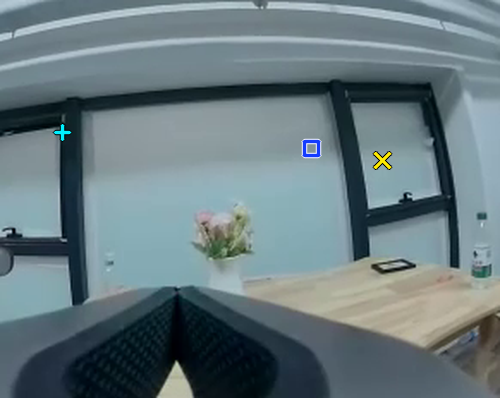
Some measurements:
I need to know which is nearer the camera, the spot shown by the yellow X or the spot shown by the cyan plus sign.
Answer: spot shown by the cyan plus sign
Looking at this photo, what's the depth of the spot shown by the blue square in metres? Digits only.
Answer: 1.68
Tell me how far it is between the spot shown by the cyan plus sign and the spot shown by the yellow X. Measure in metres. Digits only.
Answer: 2.11
